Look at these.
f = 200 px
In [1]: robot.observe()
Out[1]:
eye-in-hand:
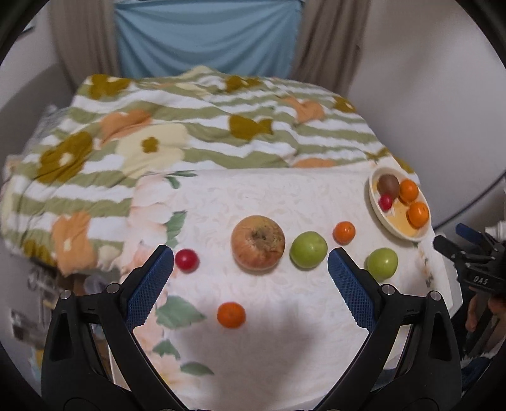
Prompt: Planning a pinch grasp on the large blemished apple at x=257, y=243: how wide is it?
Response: 6.9 centimeters

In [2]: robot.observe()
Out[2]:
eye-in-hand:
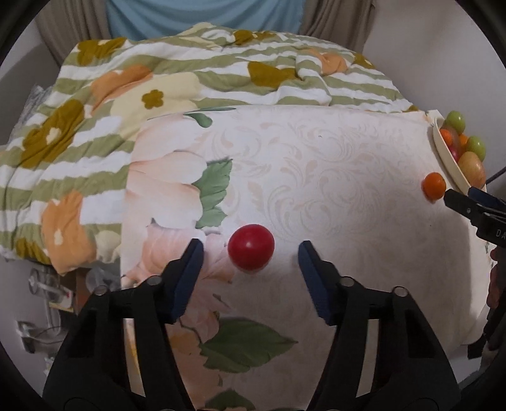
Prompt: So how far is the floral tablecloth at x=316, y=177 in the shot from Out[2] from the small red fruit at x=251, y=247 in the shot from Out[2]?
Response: 9.8 centimeters

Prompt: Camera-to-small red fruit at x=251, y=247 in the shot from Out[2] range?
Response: 12.3 centimeters

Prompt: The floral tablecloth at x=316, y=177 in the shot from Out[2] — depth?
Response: 18.0 centimeters

